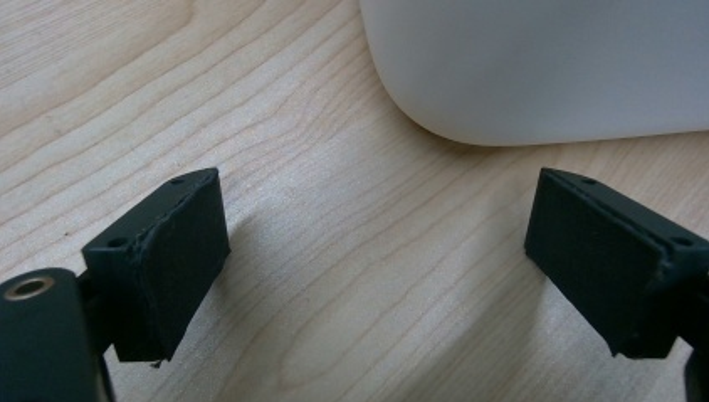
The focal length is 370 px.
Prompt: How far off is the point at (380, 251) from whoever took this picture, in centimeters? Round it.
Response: 11 centimeters

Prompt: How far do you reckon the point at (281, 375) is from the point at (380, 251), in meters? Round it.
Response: 0.04 meters

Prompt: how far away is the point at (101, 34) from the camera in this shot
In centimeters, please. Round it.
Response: 13 centimeters

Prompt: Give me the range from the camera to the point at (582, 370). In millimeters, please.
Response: 104 millimeters

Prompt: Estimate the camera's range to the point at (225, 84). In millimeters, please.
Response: 127 millimeters

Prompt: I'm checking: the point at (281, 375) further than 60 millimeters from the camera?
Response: yes

